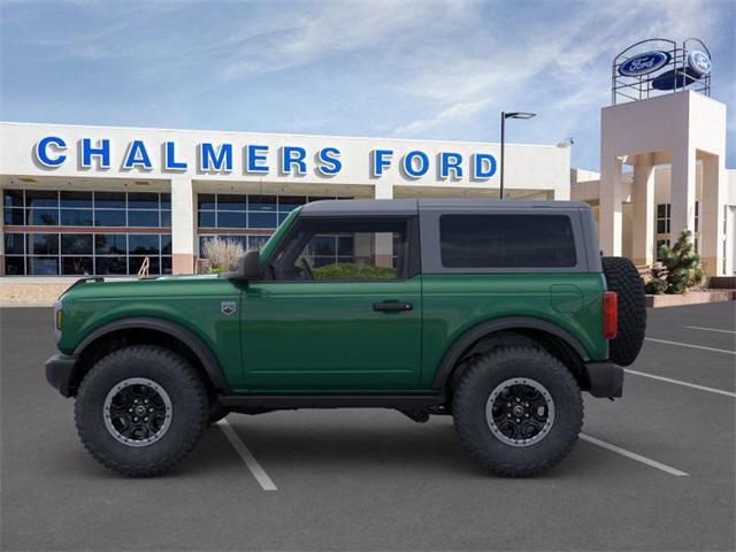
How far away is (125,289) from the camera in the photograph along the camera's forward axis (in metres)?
4.80

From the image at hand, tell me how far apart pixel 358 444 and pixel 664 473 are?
2468mm

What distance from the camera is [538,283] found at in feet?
15.6

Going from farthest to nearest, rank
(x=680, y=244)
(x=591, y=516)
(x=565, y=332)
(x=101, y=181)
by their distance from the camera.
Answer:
(x=101, y=181) → (x=680, y=244) → (x=565, y=332) → (x=591, y=516)

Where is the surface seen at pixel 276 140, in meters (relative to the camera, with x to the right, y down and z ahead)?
(-4.40, -6.51, 30.59)

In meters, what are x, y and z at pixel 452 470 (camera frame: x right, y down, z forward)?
(0.65, 1.50, 4.90)

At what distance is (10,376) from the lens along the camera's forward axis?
8.79 m

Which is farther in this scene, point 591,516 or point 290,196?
point 290,196

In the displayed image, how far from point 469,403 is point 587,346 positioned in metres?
0.98

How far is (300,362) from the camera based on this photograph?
474 centimetres

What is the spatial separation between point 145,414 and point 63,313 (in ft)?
3.23

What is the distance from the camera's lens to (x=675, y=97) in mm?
30500

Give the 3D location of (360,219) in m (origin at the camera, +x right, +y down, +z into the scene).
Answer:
(-0.06, -0.45, 5.00)

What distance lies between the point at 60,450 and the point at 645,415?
563 centimetres

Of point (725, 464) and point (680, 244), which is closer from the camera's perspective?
point (725, 464)

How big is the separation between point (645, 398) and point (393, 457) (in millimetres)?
3730

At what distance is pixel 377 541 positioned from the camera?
3.62 meters

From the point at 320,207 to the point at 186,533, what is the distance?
2503 mm

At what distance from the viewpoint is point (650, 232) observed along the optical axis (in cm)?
3391

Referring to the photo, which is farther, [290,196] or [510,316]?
[290,196]

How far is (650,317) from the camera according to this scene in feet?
58.1

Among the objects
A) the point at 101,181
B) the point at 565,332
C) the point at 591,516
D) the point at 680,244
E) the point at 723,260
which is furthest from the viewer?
the point at 723,260

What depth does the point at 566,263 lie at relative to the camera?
4.84 meters
